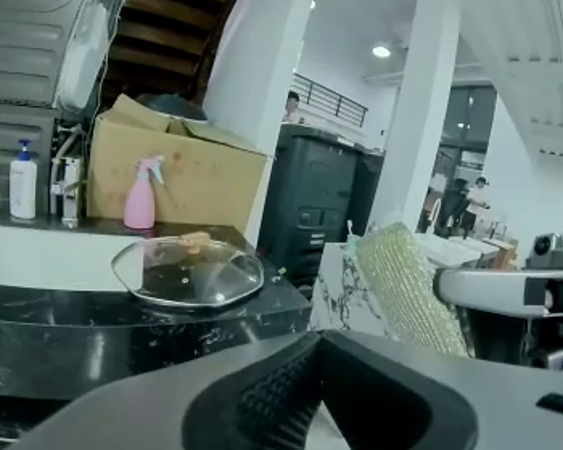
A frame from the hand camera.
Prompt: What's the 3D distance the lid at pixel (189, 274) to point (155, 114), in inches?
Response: Approx. 38.0 inches.

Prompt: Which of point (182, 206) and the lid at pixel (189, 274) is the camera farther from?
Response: Point (182, 206).

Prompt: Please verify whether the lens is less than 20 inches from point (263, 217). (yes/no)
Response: No.

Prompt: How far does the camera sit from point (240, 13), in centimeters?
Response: Approx. 175.2 centimeters.

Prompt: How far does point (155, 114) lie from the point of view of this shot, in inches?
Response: Approx. 42.2 inches.

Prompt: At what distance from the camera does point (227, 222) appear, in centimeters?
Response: Approx. 86.9 centimeters.

